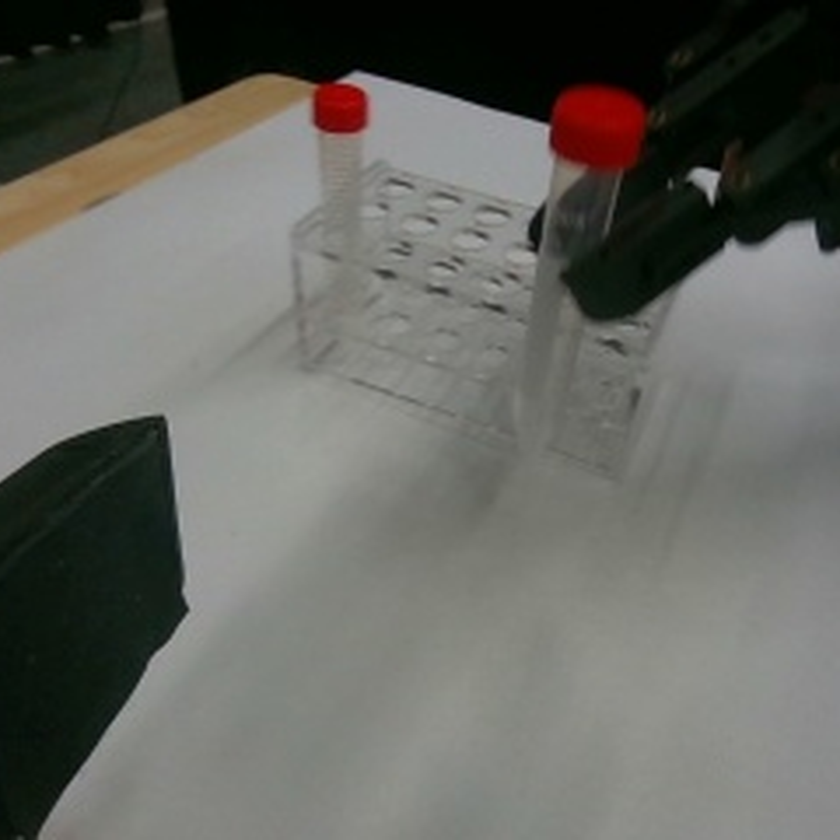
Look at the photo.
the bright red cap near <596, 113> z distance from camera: 16.6 centimetres
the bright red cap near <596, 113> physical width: 2.0 centimetres
